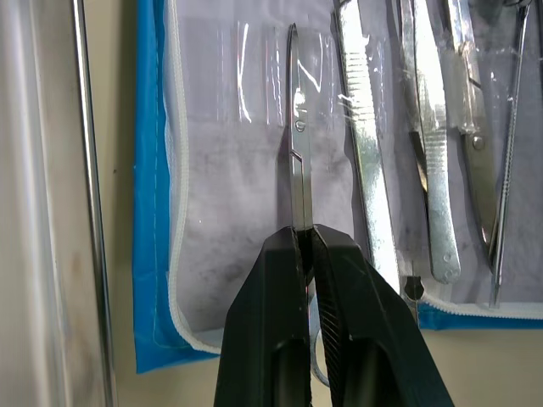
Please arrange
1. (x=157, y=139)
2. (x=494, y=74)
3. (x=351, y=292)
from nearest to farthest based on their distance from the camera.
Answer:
(x=351, y=292)
(x=157, y=139)
(x=494, y=74)

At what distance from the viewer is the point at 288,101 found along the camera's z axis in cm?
10.8

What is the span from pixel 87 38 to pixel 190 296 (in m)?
0.089

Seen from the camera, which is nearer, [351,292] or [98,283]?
[351,292]

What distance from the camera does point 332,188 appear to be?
4.31 inches

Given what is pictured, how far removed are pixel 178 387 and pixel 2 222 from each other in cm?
7.7

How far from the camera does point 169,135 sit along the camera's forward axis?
0.332ft

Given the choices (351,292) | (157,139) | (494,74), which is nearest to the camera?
(351,292)

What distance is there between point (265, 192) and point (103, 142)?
5.5cm

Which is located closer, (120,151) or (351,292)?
(351,292)

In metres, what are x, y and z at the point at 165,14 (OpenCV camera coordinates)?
(-0.033, -0.058, 0.101)

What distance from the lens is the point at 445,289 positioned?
115 mm

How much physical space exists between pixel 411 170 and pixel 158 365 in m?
0.101

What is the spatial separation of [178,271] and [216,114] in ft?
0.164

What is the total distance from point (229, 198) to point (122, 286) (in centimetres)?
4.3

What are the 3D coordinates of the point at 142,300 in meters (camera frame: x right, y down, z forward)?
(-0.038, 0.029, 0.096)

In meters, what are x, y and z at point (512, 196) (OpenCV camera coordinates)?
(0.088, -0.002, 0.120)

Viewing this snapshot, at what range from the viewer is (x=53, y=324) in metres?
0.100

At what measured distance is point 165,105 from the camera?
10.2 cm

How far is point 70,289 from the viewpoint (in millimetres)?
101

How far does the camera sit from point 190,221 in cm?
10.2

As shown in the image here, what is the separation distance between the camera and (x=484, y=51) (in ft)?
0.399

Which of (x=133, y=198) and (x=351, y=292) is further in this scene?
(x=133, y=198)
